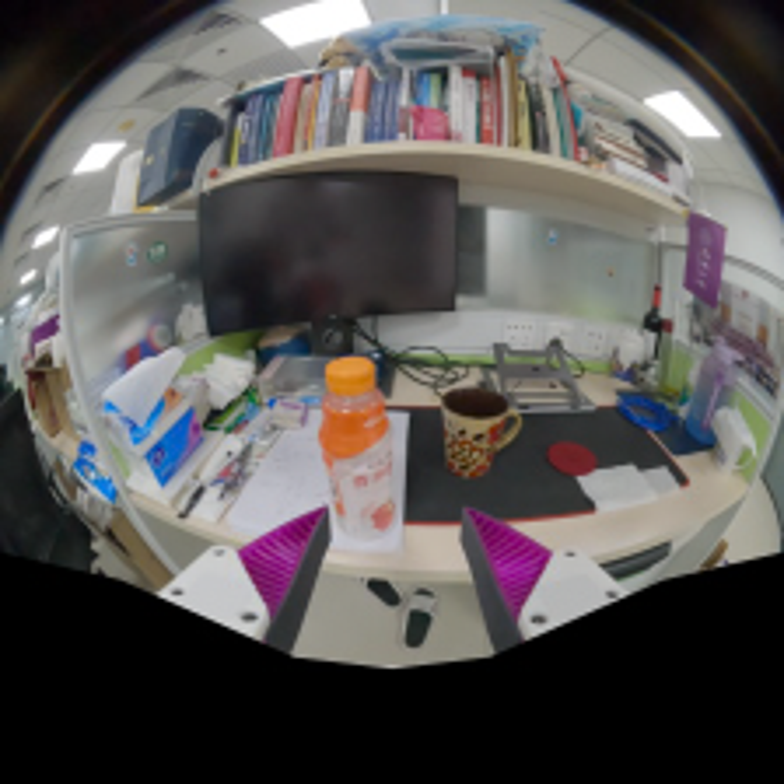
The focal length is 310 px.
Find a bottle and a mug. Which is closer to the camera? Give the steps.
Bottle: pixel (358, 456), depth ≈ 24.4 cm
Mug: pixel (481, 428), depth ≈ 35.2 cm
Comparison: 24.4 < 35.2
Closer to the camera: bottle
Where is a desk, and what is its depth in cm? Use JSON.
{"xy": [596, 526], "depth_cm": 28.7}
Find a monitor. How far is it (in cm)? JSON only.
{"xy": [330, 253], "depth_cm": 56.8}
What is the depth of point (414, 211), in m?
0.560
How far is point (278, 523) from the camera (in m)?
0.322
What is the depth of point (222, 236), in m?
0.487
